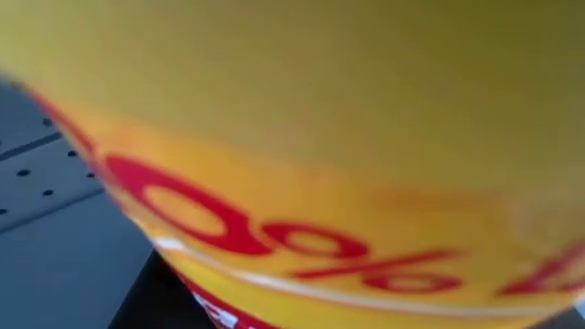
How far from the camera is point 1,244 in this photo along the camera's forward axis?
227mm

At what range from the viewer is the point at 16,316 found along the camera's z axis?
0.21 meters

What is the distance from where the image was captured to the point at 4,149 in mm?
191

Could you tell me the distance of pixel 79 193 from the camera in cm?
23.6

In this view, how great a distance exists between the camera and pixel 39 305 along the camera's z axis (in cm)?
21.1

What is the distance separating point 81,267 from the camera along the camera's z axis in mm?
221
